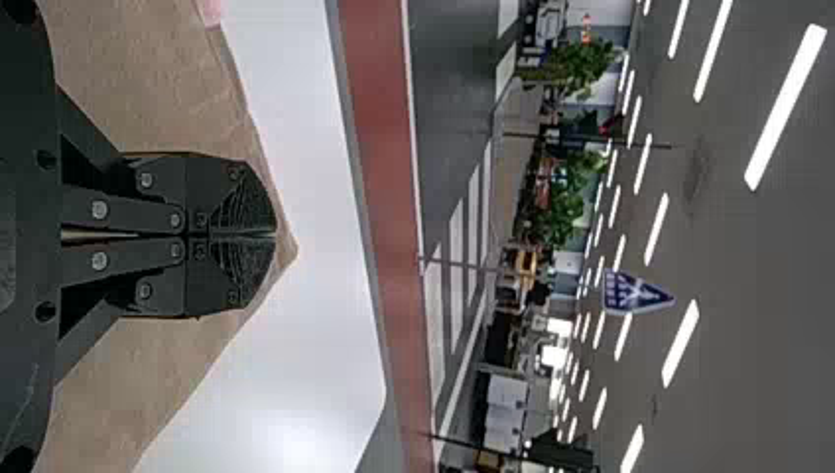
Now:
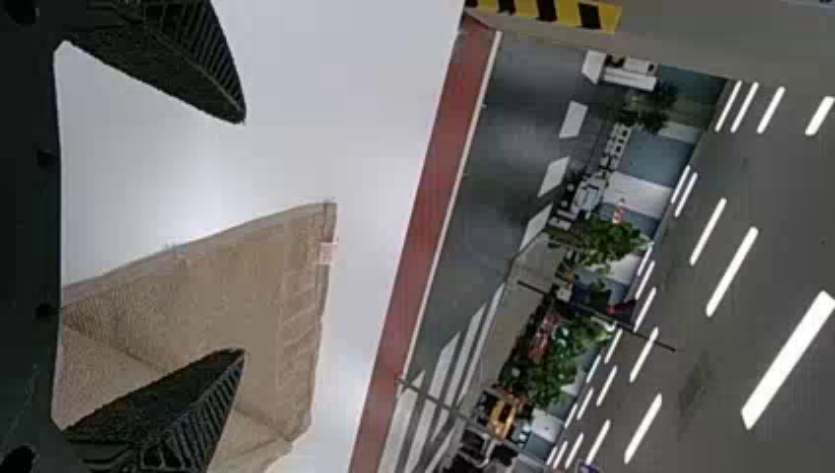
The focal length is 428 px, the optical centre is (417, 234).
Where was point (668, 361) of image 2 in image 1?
[667, 160]
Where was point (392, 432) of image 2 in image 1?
[429, 310]
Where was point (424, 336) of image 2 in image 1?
[427, 210]
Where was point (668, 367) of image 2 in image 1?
[668, 165]
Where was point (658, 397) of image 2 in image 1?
[664, 196]
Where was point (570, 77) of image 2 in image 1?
out of view
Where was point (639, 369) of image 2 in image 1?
[640, 179]
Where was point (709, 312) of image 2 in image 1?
[698, 97]
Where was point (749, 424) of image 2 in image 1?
[753, 186]
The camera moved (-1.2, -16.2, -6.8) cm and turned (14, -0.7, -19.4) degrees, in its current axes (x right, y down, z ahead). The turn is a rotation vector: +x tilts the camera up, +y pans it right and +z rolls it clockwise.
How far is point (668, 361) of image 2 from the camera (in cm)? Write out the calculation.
Same point in image 1: (667, 160)
Lens distortion: small
With the camera's turn undone = (667, 160) rotated by (-14, 0.7, 19.4) degrees = (670, 353)
Disparity in y = 353 - 361 = -8 px, too small to triangulate
Depth ~ 654.2 cm
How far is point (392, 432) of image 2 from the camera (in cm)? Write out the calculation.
Same point in image 1: (429, 310)
Lens distortion: small
With the camera's turn undone = (429, 310) rotated by (-14, 0.7, 19.4) degrees = (389, 424)
Disparity in y = 424 - 432 = -8 px, too small to triangulate
Depth ~ 418.7 cm
